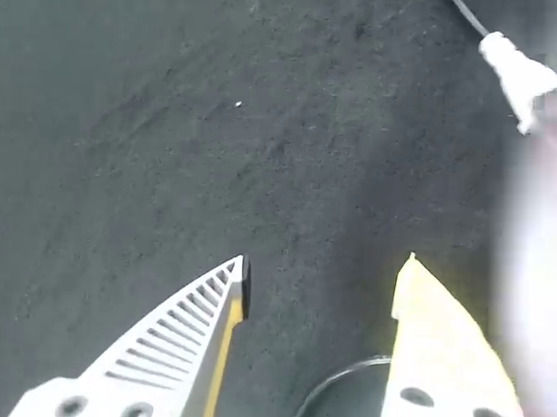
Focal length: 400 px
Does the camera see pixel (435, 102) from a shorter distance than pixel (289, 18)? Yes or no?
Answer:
Yes
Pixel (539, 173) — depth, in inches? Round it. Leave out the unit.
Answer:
6
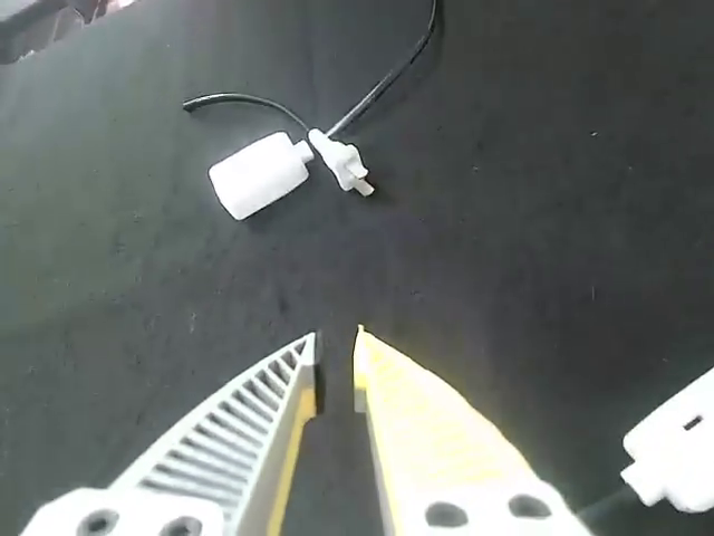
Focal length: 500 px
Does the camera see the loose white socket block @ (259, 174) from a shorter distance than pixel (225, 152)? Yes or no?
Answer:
Yes
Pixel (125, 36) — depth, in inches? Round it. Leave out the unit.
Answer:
19
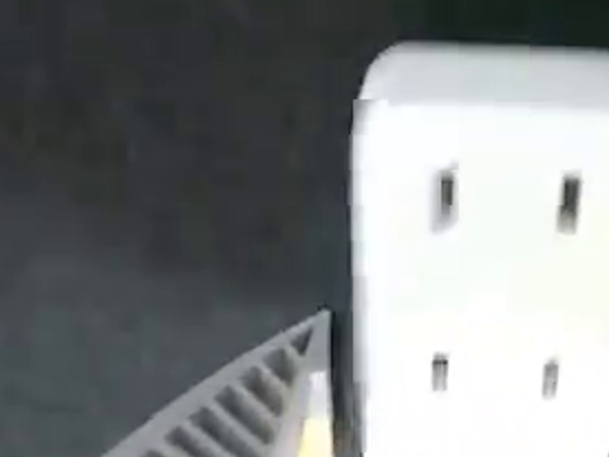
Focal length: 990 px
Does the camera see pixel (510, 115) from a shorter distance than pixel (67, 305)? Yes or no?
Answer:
Yes
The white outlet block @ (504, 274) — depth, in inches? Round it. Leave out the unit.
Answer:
5
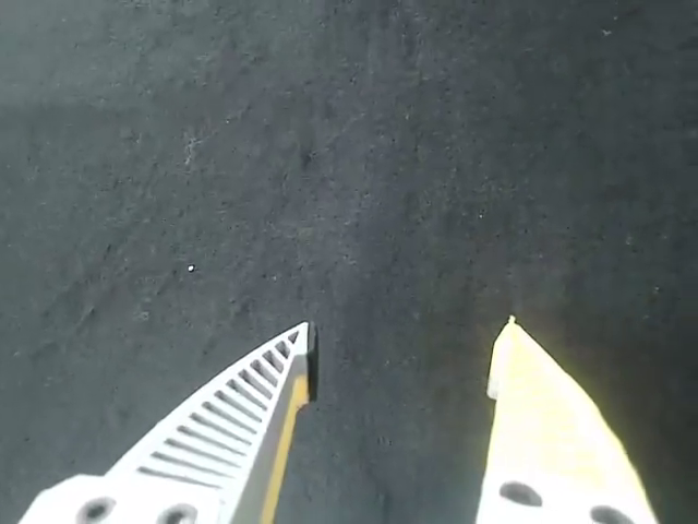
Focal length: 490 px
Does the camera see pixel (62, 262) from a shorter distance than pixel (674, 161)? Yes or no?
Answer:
No
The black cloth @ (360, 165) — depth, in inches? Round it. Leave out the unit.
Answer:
8
